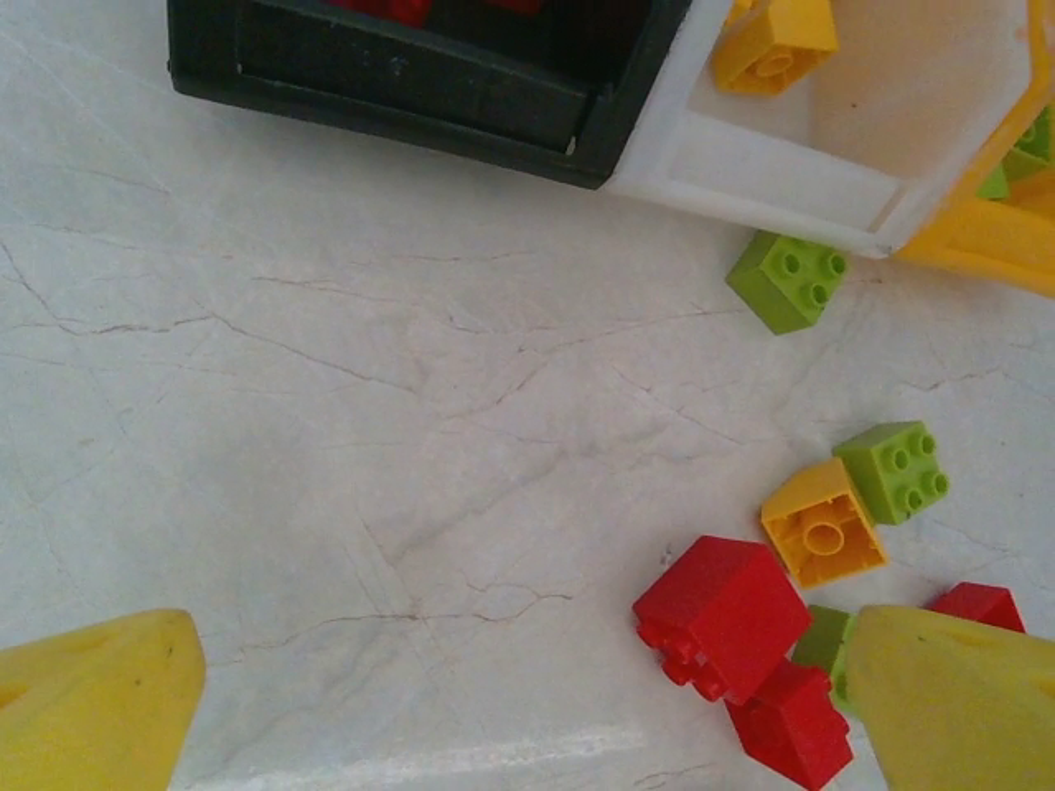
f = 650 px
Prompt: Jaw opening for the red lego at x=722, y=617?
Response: 5.0 centimetres.

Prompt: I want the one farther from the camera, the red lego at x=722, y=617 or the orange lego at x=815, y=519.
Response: The orange lego.

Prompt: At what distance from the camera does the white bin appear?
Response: 20.7 centimetres.

